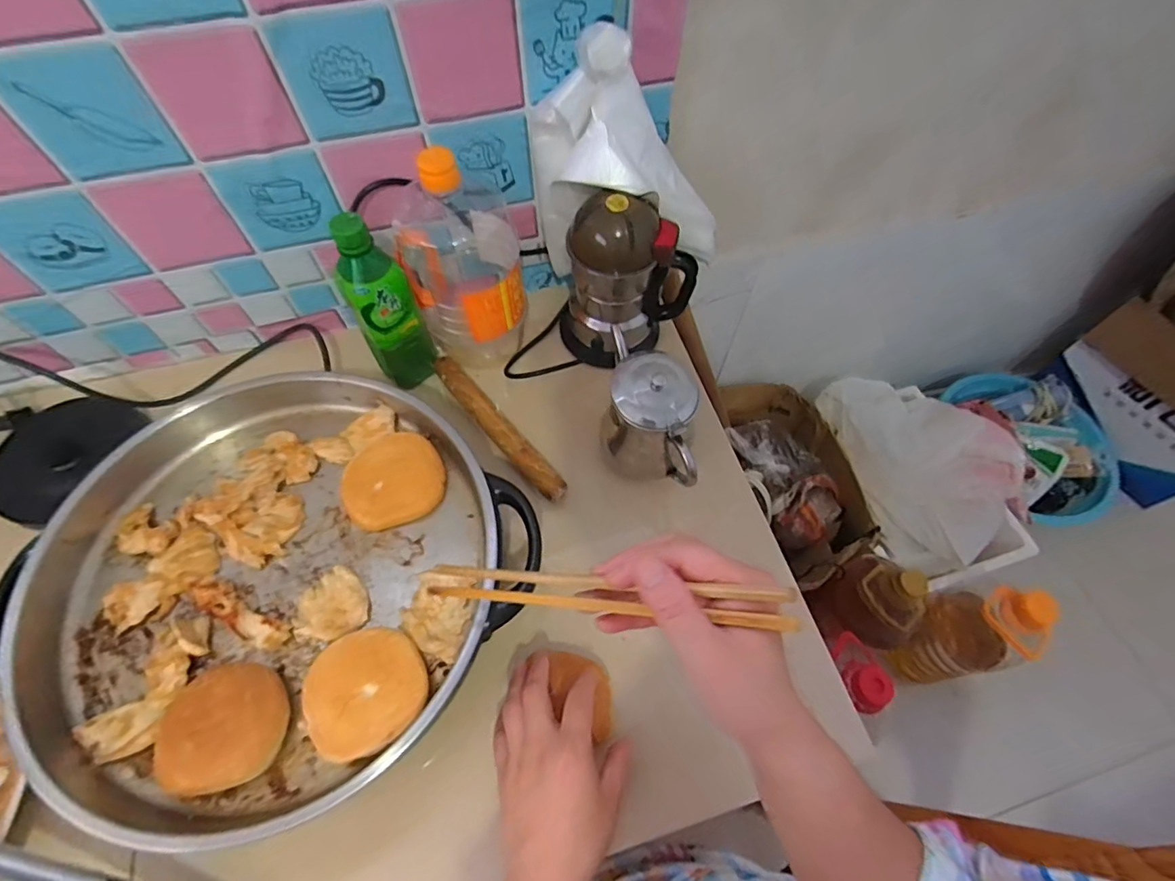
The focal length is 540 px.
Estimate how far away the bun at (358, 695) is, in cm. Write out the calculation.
Opposite edges: (364, 628), (364, 758)
Real size ≈ 9.9 cm
Size in pixels = 758 − 628 = 130 px
Distance from the camera = focal length × real size / size in pixels = 540 × 9.9 / 130 = 41.1 cm
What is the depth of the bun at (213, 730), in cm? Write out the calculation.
Opposite edges: (155, 731), (287, 731)
Real size ≈ 9.7 cm
Size in pixels = 287 − 155 = 132 px
Distance from the camera = focal length × real size / size in pixels = 540 × 9.7 / 132 = 39.7 cm
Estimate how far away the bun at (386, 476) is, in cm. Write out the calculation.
Opposite edges: (340, 483), (447, 482)
Real size ≈ 9.9 cm
Size in pixels = √((447 − 340)² + (483 − 482)²) = 107 px
Distance from the camera = focal length × real size / size in pixels = 540 × 9.9 / 107 = 50.0 cm
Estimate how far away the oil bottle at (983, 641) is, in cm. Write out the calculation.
Opposite edges: (886, 655), (1059, 617)
Real size ≈ 31.9 cm
Size in pixels = √((1059 − 886)² + (655 − 617)²) = 177 px
Distance from the camera = focal length × real size / size in pixels = 540 × 31.9 / 177 = 97.3 cm
